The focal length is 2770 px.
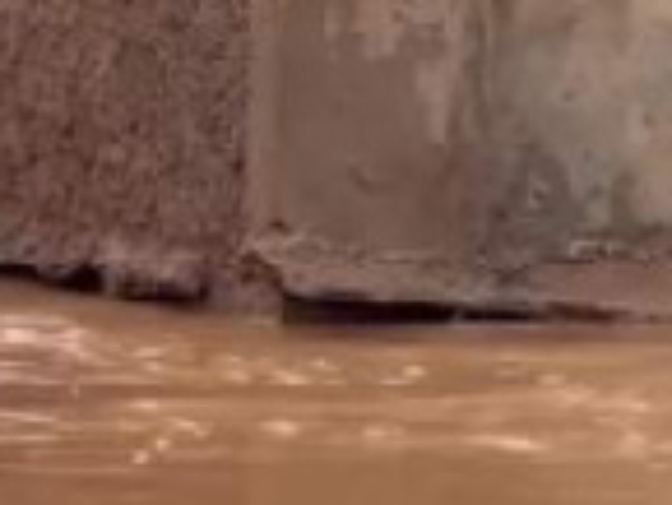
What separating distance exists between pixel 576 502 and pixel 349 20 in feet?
9.04

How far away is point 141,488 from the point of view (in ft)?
11.7

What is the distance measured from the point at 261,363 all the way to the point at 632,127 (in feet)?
5.28

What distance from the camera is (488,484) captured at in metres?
3.60

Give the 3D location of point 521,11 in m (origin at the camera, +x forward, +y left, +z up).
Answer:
(6.37, -0.41, 0.54)

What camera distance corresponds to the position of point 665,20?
6491 mm

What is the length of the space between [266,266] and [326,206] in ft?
0.60

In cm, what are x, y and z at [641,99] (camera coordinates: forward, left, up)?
(647, -69, 35)

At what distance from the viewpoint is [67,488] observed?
3.54 m

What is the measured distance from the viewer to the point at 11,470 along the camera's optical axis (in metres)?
3.73

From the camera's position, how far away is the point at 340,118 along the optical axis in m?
6.04

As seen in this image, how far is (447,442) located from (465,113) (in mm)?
2233

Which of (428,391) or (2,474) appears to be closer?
(2,474)

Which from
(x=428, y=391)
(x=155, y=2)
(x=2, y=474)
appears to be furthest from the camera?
(x=155, y=2)

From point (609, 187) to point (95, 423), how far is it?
2446 mm

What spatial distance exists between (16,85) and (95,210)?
0.88m

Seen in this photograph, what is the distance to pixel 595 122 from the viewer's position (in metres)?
6.43

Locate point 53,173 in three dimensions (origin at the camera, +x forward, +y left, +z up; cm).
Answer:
(758, 77, 22)

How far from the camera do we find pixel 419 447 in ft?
13.0

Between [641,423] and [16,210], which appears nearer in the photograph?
[641,423]

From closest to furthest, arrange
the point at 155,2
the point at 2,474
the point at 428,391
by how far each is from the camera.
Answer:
the point at 2,474, the point at 428,391, the point at 155,2

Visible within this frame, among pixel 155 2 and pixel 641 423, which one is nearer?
pixel 641 423

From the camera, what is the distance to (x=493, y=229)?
6308 millimetres
